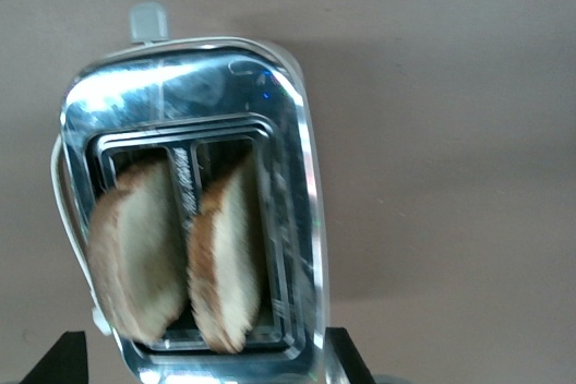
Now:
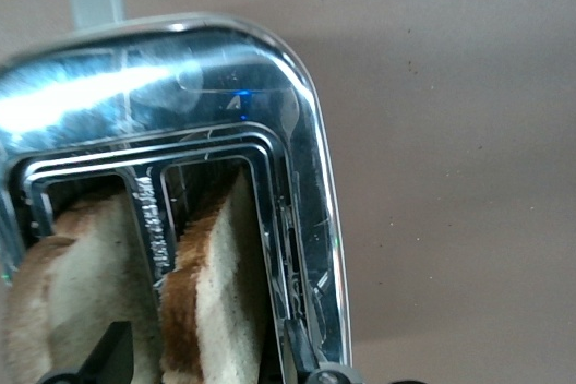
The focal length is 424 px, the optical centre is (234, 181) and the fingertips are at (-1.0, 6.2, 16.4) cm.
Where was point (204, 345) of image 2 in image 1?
[219, 266]
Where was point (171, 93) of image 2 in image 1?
[202, 91]
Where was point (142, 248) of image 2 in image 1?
[177, 202]
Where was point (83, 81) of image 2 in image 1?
[142, 81]
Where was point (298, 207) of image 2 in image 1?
[288, 175]
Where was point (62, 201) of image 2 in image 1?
[120, 165]
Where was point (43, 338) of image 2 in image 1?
[114, 253]
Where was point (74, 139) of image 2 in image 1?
[134, 121]
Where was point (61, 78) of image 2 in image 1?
[127, 78]
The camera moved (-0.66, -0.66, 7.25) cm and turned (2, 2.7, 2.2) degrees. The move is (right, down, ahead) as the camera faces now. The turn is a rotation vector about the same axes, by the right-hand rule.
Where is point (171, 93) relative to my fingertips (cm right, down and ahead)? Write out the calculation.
In image 1: (202, 91)
Lens distortion: small
Corrected for the turn = (202, 91) rotated by (-2, -2.7, -2.2) degrees = (179, 108)
Parallax in y = 108 − 93 = 15 px
Pixels from centre = 108 − 181 = -73 px
Depth = (focal length × move down − pixels from centre × move ahead) ÷ parallax = (424 × (-0.66) − (-73) × 7.25) ÷ 15 = (-279.84 − (-529.25)) ÷ 15 = 249.41 ÷ 15 = 16.6 cm
Right of the camera = (x − centre x) × depth ÷ focal length = (171 − 234) × 16.6 ÷ 424 = -2.5 cm
Down from the camera = (y − centre y) × depth ÷ focal length = (93 − 181) × 16.6 ÷ 424 = -3.4 cm
From the fingertips = (right, down, depth) − fingertips = (-2.5, -3.4, 16.6) − (-1.0, 6.2, 16.4) = (-1.5, -9.6, 0.2) cm
Is that point where the fingertips would close? no
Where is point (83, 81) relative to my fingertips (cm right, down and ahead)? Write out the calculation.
In image 1: (142, 81)
Lens distortion: small
Corrected for the turn = (142, 81) rotated by (-2, -2.7, -2.2) degrees = (118, 99)
Parallax in x = 118 − 83 = 35 px
Pixels from centre = 118 − 234 = -116 px
Depth = (focal length × move right − pixels from centre × move ahead) ÷ parallax = (424 × (-0.66) − (-116) × 7.25) ÷ 35 = (-279.84 − (-841)) ÷ 35 = 561.16 ÷ 35 = 16.0 cm
Right of the camera = (x − centre x) × depth ÷ focal length = (83 − 234) × 16.0 ÷ 424 = -5.7 cm
Down from the camera = (y − centre y) × depth ÷ focal length = (81 − 181) × 16.0 ÷ 424 = -3.8 cm
From the fingertips = (right, down, depth) − fingertips = (-5.7, -3.8, 16.0) − (-1.0, 6.2, 16.4) = (-4.7, -10.0, -0.4) cm
Is that point where the fingertips would close? no
